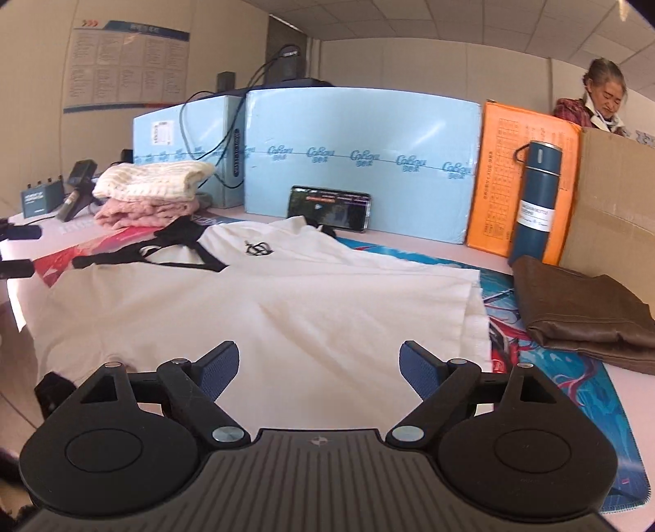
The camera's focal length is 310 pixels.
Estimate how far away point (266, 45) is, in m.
2.92
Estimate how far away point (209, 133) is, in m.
0.65
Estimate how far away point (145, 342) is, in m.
0.22
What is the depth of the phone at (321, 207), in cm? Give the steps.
True size: about 16.4 cm
Endpoints: (288, 202), (369, 214)
Apparent size = sqrt((369 - 288)^2 + (214 - 202)^2) = 82 px
Distance = focal length * true size / apparent size = 310 * 16.4 / 82 = 62.0 cm
